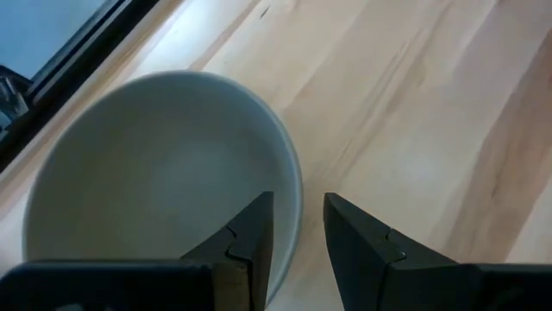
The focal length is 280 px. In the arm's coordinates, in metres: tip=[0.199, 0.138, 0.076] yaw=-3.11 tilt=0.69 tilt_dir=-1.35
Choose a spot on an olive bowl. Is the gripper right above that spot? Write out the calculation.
Olive bowl: pixel (164, 181)
Going straight down, the gripper lands at: (313, 226)
Offset right in the picture ≈ -0.097 m
Offset up in the picture ≈ 0.029 m
Picture right, in the arm's axes = (cos(yaw), sin(yaw)) = (cos(-3.11), sin(-3.11)) = (-1.000, -0.032)
Picture up, in the arm's axes = (-sin(yaw), cos(yaw)) = (0.032, -1.000)
Move = offset right · picture right + offset up · picture up = -0.097 · (-1.000, -0.032) + 0.029 · (0.032, -1.000) = (0.098, -0.026) m
Goal = tip + move = (0.199, 0.138) + (0.098, -0.026) = (0.297, 0.112) m
Distance to move = √(0.098² + (-0.026)²) = 0.101 m
Lined up (within 0.02 m)? 0.101 ≥ 0.02, so no
